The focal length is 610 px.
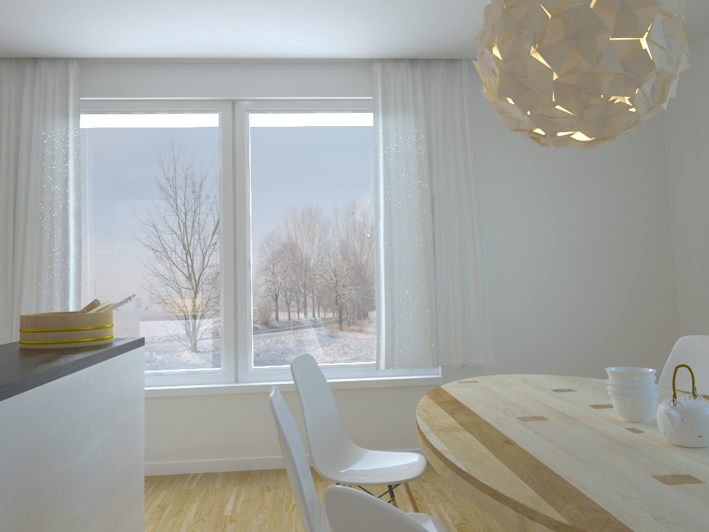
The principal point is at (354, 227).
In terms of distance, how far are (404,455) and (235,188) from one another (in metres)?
2.33

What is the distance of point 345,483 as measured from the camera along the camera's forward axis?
7.22 feet

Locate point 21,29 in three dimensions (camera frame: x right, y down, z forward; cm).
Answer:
(-194, -115, 356)

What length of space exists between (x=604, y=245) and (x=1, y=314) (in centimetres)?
401

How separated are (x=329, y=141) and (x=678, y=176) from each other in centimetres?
244

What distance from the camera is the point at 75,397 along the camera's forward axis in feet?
6.78

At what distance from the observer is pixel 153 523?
311 centimetres

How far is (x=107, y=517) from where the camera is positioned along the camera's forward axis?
2379mm

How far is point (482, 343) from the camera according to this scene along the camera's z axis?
407cm

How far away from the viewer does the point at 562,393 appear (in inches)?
94.8

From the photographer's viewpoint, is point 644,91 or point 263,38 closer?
point 644,91

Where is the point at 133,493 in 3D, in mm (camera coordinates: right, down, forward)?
(-989, 1193, 2747)

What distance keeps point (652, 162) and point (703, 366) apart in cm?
203

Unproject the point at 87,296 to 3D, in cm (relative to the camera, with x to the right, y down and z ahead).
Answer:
(-177, 46, 406)

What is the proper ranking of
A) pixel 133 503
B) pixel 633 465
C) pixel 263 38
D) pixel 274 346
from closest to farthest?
1. pixel 633 465
2. pixel 133 503
3. pixel 263 38
4. pixel 274 346

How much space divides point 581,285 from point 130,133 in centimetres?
327

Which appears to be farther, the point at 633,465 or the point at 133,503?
the point at 133,503

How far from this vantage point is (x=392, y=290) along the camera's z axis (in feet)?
13.4

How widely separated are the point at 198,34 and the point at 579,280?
2994 mm

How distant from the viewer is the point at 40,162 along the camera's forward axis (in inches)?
156

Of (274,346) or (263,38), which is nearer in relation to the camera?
(263,38)

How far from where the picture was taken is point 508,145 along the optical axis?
14.1 feet

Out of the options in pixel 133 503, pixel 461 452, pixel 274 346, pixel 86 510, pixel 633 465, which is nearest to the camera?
pixel 633 465
